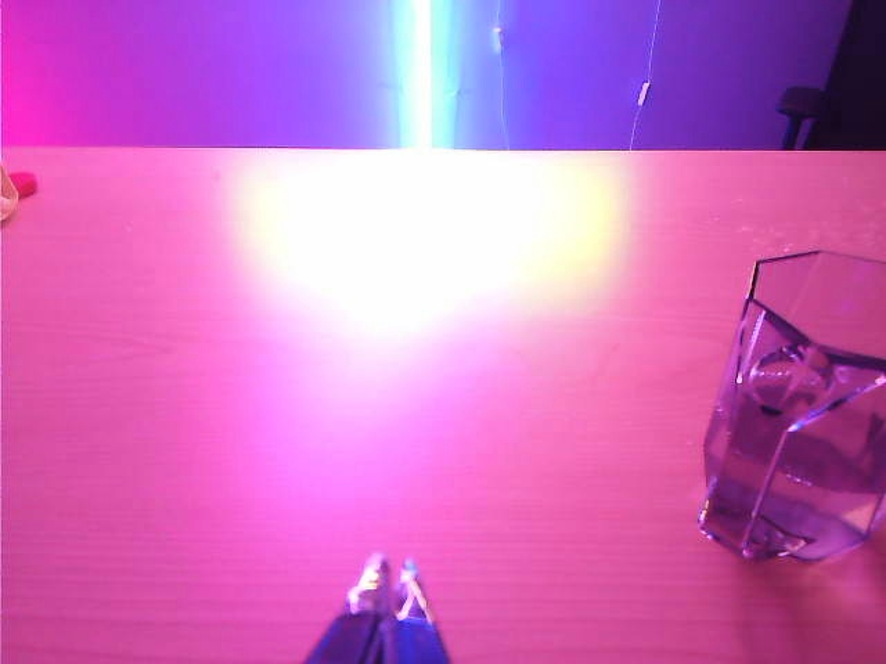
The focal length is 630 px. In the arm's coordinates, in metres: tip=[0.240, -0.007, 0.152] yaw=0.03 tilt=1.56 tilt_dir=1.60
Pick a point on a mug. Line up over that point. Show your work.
Mug: pixel (802, 407)
Going straight down, the gripper lands: below the picture
Gap right in the picture ≈ 0.113 m
Gap up in the picture ≈ 0.093 m
Picture right, in the arm's axes = (cos(yaw), sin(yaw)) = (cos(0.03), sin(0.03)) = (1.000, 0.030)
Picture up, in the arm's axes = (-sin(yaw), cos(yaw)) = (-0.030, 1.000)
Move = gap right · picture right + gap up · picture up = 0.113 · (1.000, 0.030) + 0.093 · (-0.030, 1.000) = (0.110, 0.096) m
Goal = tip + move = (0.240, -0.007) + (0.110, 0.096) = (0.350, 0.089) m
Distance to move = √(0.110² + 0.096²) = 0.146 m
Lined up before moving (within 0.02 m)? 0.146 ≥ 0.02, so no
